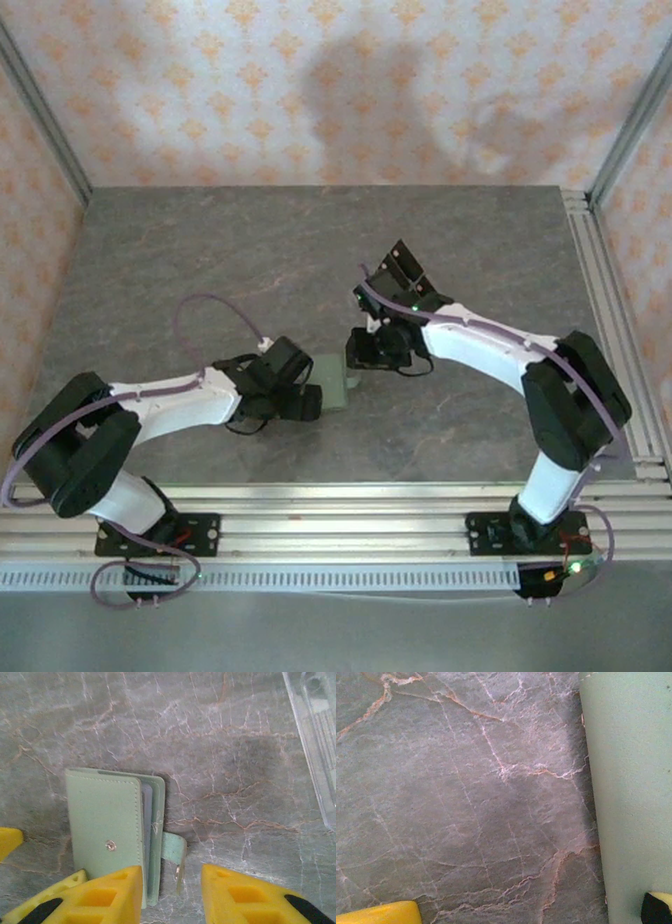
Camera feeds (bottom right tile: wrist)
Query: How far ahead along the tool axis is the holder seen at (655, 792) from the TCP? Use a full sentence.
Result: The approach depth from the fingertips to the holder seen at (655, 792) is about 0.4 inches.
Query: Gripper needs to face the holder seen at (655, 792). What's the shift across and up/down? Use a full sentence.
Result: Before approaching the holder seen at (655, 792), the arm must first move 1.7 inches to the right and 1.7 inches up.
